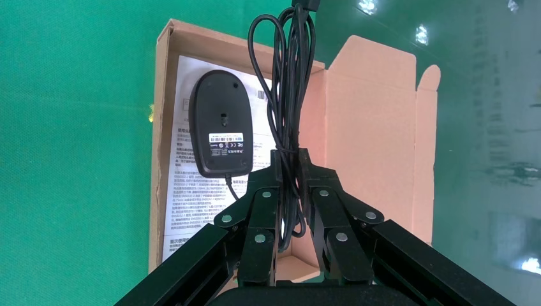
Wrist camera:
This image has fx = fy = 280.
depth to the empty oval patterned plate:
not in this picture
white sheet position in the image:
column 191, row 204
depth to the black mouse:
26.5 cm
